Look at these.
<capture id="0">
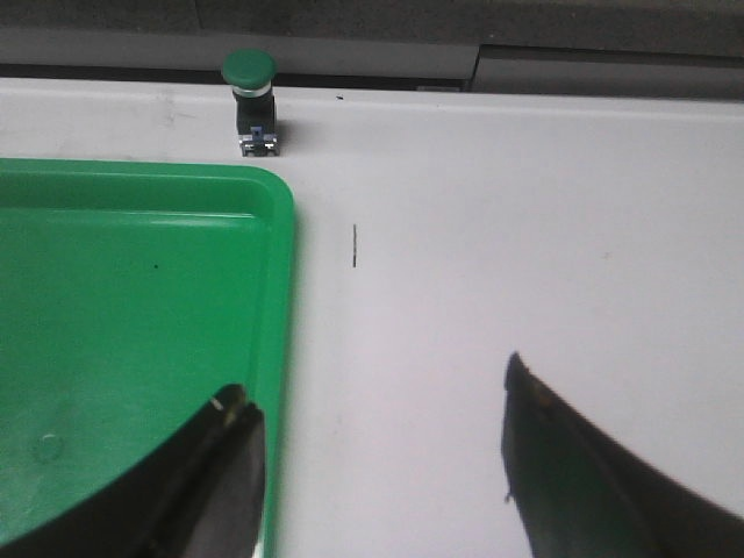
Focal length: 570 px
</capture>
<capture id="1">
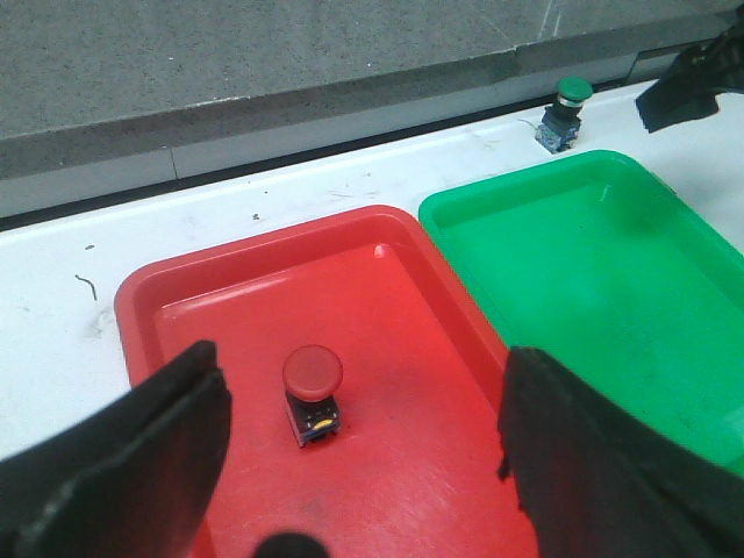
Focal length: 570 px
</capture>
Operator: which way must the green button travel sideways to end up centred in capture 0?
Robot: right
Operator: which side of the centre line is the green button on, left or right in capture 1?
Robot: right
